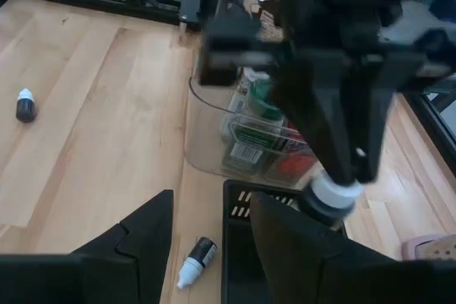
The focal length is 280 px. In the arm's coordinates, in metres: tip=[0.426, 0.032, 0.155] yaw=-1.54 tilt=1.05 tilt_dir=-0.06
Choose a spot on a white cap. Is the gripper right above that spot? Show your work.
White cap: at (191, 270)
Spot straight below the gripper: (174, 295)
Gap right in the picture ≈ 0.014 m
Gap up in the picture ≈ 0.018 m
Picture right, in the arm's axes = (cos(yaw), sin(yaw)) = (cos(-1.54), sin(-1.54)) = (0.031, -1.000)
Picture up, in the arm's axes = (-sin(yaw), cos(yaw)) = (1.000, 0.031)
Move = gap right · picture right + gap up · picture up = 0.014 · (0.031, -1.000) + 0.018 · (1.000, 0.031) = (0.018, -0.013) m
New position = tip + move = (0.426, 0.032) + (0.018, -0.013) = (0.444, 0.019) m
Distance to move = √(0.018² + (-0.013)²) = 0.022 m
Lined up (within 0.02 m)? 0.022 ≥ 0.02, so no
